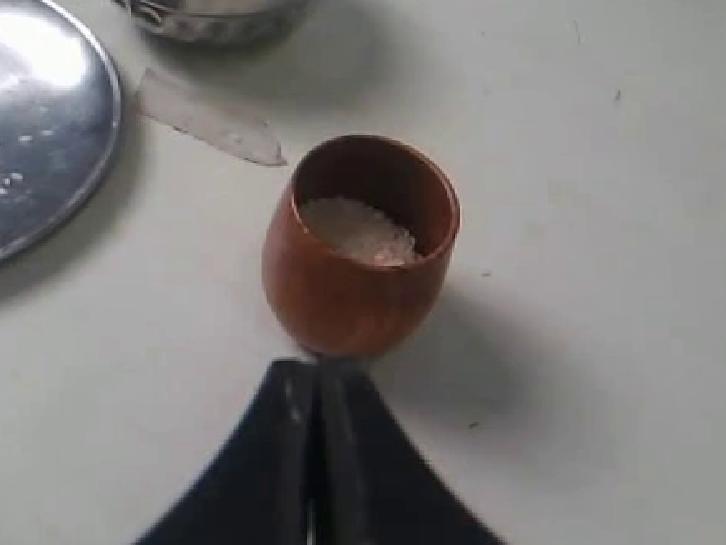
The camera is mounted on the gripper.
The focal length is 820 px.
Give me the depth of the spot at pixel [667, 281]. Use mm. Leave out the unit.
=> 416
The spot at pixel [502, 457] nearer to the lens than the spot at pixel [367, 291]? Write 1 for yes and 0 for no.
=> 0
need distance the spot at pixel [502, 457] to the spot at pixel [454, 449]
Use mm. Leave out the unit.
=> 20
I'd like the distance from the camera to the spot at pixel [617, 524]. Use mm. Leave out the unit.
=> 340
The spot at pixel [367, 291] is how far from the spot at pixel [617, 524]? Use mm. Leave out the unit.
=> 140
